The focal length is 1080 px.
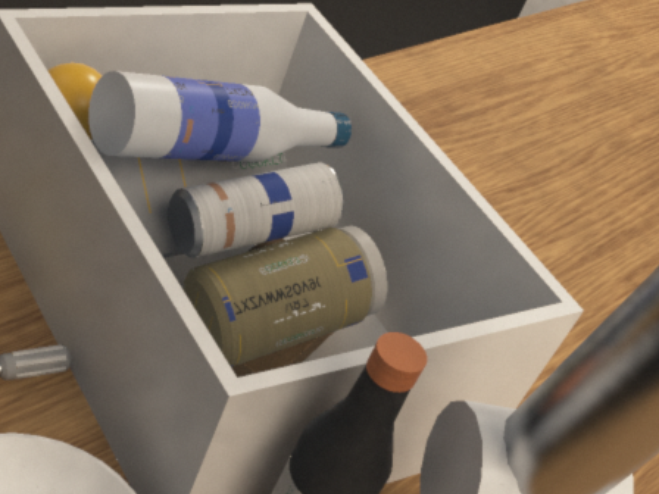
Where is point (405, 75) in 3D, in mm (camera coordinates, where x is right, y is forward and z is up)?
(91, 1322, 206)

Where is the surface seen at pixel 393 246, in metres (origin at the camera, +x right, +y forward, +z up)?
(0.055, 0.937, 0.000)

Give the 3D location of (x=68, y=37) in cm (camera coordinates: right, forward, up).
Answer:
(-21.1, 87.3, 16.9)

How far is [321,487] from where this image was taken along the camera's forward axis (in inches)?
25.06

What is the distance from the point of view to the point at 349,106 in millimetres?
962

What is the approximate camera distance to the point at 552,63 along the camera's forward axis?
147.4 cm

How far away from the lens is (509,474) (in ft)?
1.90

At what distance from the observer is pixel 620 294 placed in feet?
3.69

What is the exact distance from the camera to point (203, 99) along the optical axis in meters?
0.80

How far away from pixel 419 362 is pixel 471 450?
5.6cm

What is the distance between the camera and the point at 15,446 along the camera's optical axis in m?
0.70

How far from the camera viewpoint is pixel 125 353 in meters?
0.72

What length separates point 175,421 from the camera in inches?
26.65
